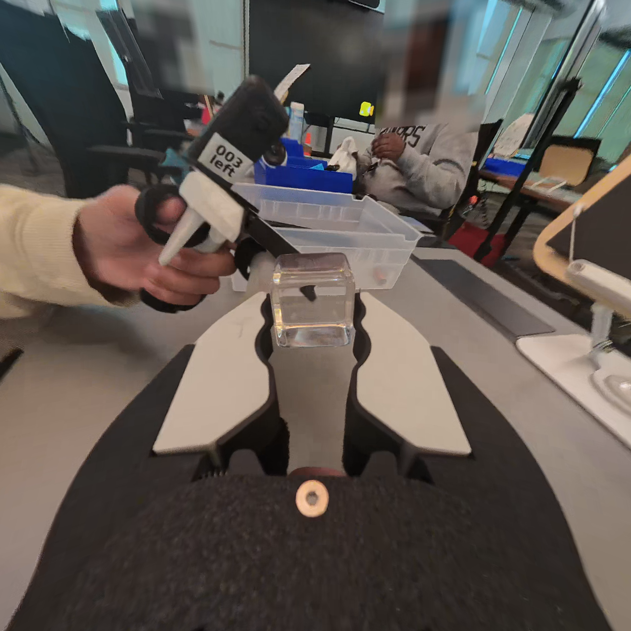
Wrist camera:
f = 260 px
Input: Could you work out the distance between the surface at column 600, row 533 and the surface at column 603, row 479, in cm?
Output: 5.7
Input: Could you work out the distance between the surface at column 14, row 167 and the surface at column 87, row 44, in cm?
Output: 203.8
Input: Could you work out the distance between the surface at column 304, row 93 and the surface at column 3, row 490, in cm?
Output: 396.6
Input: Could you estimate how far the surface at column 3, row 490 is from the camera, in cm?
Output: 17.2
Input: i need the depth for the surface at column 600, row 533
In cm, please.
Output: 20.2
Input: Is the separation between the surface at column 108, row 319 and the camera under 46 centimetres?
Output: yes
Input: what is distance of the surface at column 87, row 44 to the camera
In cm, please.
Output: 160.8
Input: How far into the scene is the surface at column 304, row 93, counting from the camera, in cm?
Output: 307.7
